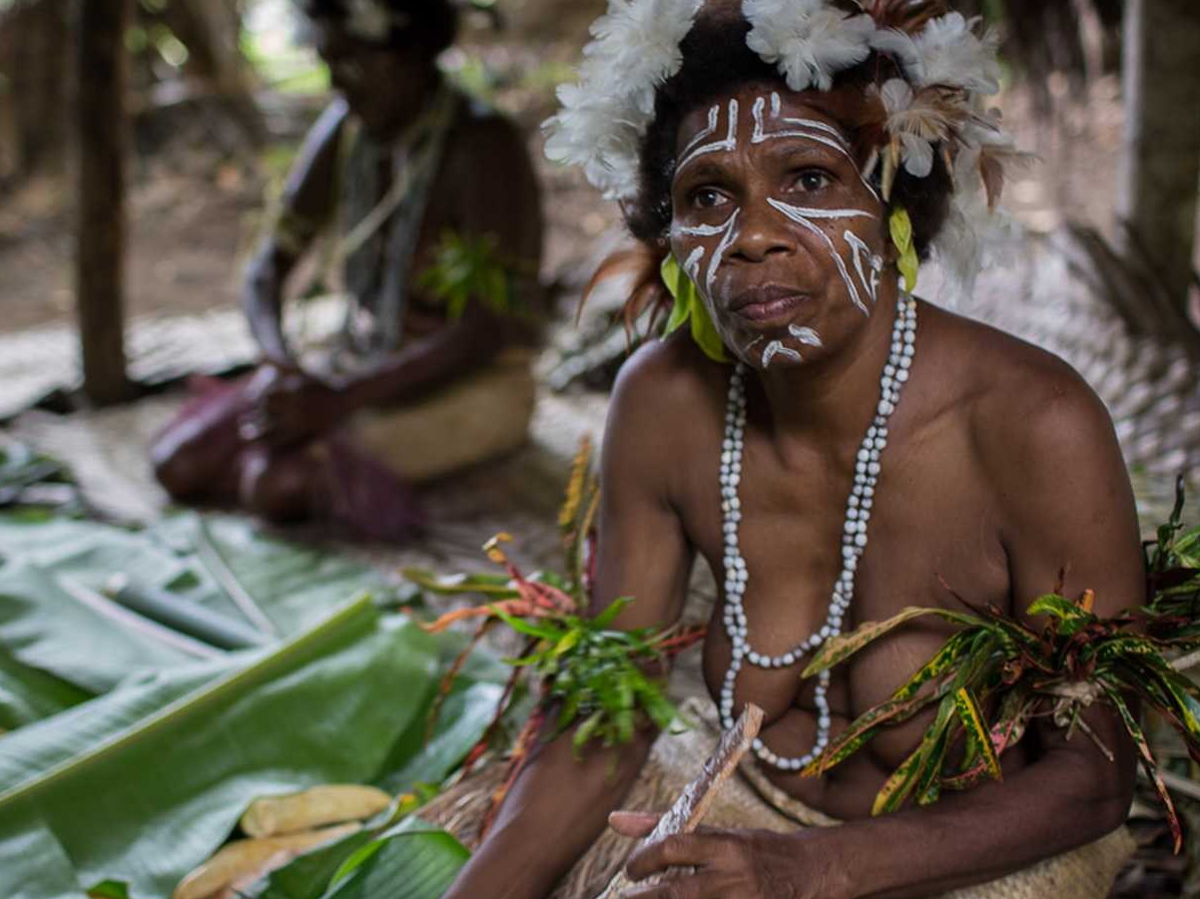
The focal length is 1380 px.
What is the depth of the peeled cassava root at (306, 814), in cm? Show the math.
Opposite edges: (238, 827), (393, 798)
Real size ≈ 24.7 cm
Size in pixels = √((393 - 238)² + (827 - 798)²) = 158 px
Depth = focal length × real size / size in pixels = 1380 × 24.7 / 158 = 215.7 cm
